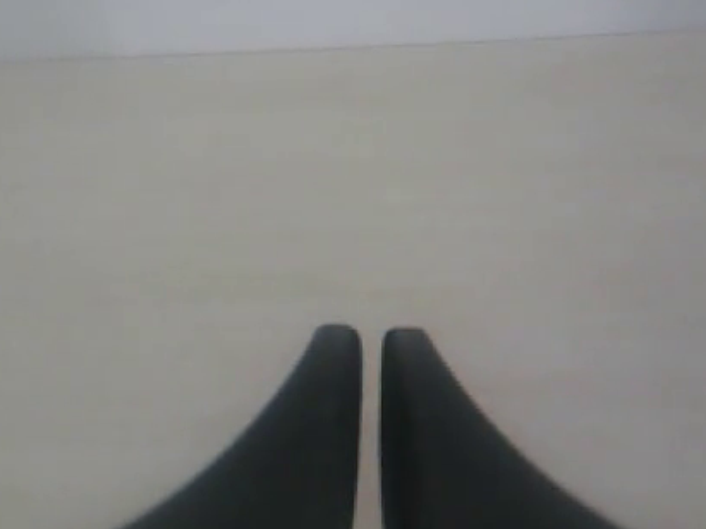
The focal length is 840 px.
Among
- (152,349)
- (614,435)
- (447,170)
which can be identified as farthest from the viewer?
(447,170)

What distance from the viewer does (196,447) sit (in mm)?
351

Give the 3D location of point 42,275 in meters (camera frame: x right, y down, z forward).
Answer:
(-0.161, 0.005, 0.451)

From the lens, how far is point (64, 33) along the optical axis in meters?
0.65

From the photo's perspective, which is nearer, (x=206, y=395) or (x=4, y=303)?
(x=206, y=395)

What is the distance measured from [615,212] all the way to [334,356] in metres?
0.38

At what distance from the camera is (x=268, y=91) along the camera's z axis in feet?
1.98

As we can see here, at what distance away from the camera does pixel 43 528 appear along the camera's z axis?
328 mm

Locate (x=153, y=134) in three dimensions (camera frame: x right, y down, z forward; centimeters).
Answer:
(-13.3, -8.7, 56.4)

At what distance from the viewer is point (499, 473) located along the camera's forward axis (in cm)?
7.7

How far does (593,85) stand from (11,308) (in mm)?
392

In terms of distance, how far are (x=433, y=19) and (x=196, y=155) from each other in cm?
21.8

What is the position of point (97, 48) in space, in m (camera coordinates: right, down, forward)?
(-0.199, -0.168, 0.655)

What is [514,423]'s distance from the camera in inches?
13.56

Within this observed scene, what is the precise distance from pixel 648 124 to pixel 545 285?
7.04 inches

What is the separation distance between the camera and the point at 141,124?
577mm

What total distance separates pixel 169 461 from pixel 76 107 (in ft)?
1.13

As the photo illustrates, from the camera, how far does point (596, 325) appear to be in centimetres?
38.4

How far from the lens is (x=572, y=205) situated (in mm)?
461

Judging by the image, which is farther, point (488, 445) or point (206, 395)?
point (206, 395)

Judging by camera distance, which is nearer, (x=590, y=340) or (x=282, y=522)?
(x=282, y=522)

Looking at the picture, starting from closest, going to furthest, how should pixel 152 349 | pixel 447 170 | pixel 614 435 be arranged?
pixel 614 435 → pixel 152 349 → pixel 447 170

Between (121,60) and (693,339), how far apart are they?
0.48m
